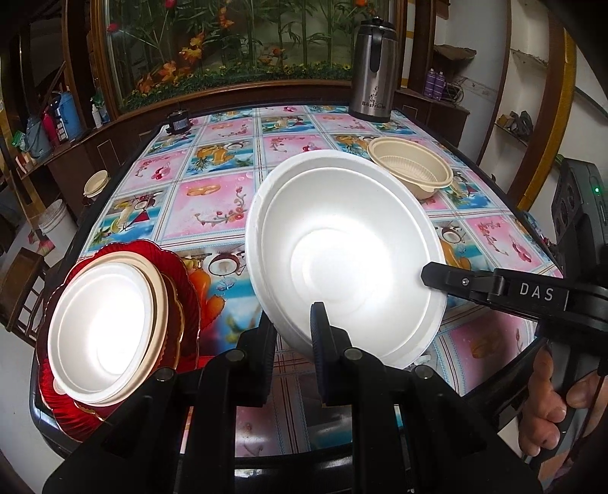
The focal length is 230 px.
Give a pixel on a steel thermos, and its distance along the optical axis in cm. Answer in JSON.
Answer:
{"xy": [372, 72], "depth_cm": 43.9}

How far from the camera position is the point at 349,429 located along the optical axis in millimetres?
133

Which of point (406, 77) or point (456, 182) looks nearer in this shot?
point (456, 182)

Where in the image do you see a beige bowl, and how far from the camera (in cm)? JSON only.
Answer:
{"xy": [159, 304], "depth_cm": 15.0}

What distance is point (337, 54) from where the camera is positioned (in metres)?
1.045

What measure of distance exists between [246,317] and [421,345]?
0.146 m

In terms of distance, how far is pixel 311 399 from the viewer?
15.0 centimetres

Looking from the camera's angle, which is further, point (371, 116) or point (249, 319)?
point (371, 116)

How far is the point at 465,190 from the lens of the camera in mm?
343

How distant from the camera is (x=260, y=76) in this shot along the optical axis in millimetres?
1074

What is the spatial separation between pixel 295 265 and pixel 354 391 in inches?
4.02

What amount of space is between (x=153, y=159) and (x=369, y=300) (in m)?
0.508

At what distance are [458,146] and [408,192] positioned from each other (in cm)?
181.1

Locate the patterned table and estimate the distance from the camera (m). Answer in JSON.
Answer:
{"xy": [213, 205], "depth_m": 0.306}

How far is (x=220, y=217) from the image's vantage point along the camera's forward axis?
29.0 centimetres

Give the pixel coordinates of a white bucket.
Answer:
[57, 224]

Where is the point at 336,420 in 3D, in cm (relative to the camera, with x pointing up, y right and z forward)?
(-12.7, 3.3, 13.8)

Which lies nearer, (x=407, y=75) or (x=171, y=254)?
(x=171, y=254)

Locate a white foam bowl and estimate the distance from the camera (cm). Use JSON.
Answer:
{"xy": [342, 247], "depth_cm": 17.3}

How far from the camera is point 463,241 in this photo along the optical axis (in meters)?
0.258

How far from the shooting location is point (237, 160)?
0.390 metres

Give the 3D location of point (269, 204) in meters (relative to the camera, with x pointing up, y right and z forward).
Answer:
(0.027, -0.014, 0.140)
